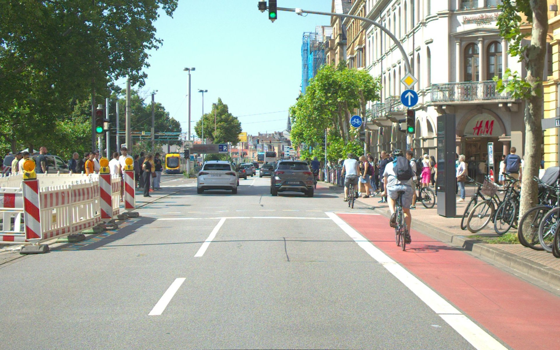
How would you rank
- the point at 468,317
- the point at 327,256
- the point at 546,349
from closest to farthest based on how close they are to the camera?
the point at 546,349 < the point at 468,317 < the point at 327,256

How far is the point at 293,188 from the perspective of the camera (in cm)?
4168

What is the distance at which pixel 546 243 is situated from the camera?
16238 mm

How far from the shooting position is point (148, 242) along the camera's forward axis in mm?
18665

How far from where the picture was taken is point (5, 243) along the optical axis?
19.2 m

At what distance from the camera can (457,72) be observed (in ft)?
173

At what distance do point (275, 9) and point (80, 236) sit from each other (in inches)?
589

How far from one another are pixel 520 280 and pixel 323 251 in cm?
427

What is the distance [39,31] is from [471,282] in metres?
38.0

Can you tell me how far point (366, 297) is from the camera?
10897 millimetres

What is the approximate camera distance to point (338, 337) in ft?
27.9

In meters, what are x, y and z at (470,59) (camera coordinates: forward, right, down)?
(52.71, 10.14, -5.87)

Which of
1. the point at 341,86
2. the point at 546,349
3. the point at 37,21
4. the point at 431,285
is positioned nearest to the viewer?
the point at 546,349

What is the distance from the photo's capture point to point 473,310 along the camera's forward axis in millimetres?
10266

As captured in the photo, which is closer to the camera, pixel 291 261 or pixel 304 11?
pixel 291 261

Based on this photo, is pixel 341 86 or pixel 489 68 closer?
pixel 489 68

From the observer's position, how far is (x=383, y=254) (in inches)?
637

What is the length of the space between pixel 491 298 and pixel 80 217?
10643 millimetres

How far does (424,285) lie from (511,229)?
29.0ft

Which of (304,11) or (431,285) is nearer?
(431,285)

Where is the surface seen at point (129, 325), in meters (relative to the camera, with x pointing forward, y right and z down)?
(9.13, -1.36, 1.40)

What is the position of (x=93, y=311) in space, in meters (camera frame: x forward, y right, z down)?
(10.06, -1.86, 1.40)

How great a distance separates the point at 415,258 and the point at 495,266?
4.66 ft
